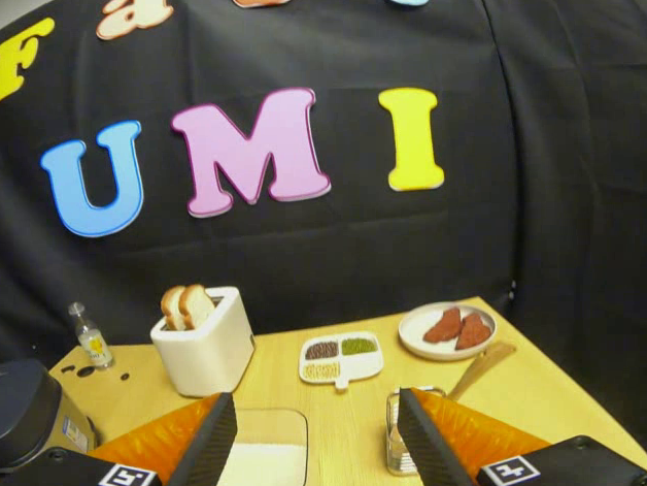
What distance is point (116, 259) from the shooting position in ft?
2.443

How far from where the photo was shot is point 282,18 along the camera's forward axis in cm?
71.2

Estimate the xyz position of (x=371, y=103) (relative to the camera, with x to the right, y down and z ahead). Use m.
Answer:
(0.131, -0.423, 0.808)

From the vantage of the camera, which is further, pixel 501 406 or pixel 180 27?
pixel 180 27

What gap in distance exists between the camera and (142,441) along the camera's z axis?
83 mm

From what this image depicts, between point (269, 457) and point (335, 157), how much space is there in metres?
0.744

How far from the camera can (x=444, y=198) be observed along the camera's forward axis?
2.949ft

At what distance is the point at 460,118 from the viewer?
2.849ft

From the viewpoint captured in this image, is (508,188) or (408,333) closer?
(408,333)

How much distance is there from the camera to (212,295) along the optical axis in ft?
2.148

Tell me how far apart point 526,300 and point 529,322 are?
0.083 metres

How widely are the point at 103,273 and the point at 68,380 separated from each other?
35.0 centimetres

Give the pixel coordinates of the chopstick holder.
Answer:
(395, 434)

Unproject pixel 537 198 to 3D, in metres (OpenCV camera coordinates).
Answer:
(0.663, -0.160, 0.860)

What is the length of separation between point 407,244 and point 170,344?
0.667 meters

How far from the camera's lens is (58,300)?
2.373ft

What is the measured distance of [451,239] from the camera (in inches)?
36.53

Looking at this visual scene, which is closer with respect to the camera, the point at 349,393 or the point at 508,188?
the point at 349,393
